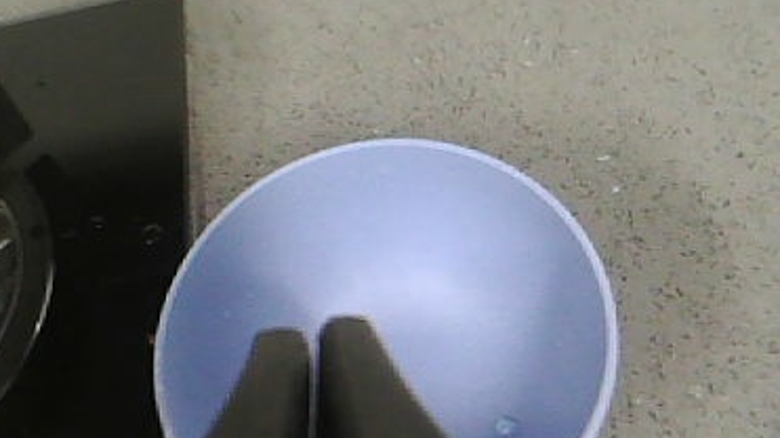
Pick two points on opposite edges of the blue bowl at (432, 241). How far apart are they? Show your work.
Actual size ≈ 14.8 cm
Edge pixels: (175, 280), (617, 353)
Size in the image = √((617 − 175)² + (353 − 280)²) = 448 px
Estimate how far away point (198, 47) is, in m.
0.531
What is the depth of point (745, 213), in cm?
40.7
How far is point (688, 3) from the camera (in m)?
0.479
